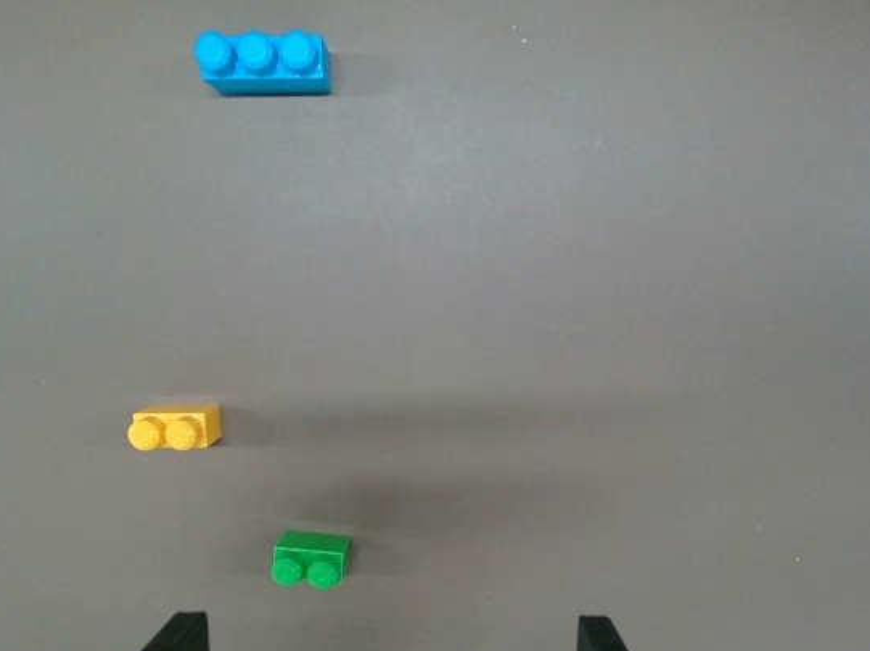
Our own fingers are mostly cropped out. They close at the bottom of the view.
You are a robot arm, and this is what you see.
How much left-right adjustment before the fingers are lined up with the green brick? Report lengths in mm.
101 left
Do I correct left or right to get aligned with the yellow block?
left
Would a 200 mm advance of the TCP along its approach vector fall short of the yellow block? Return a boolean.
true
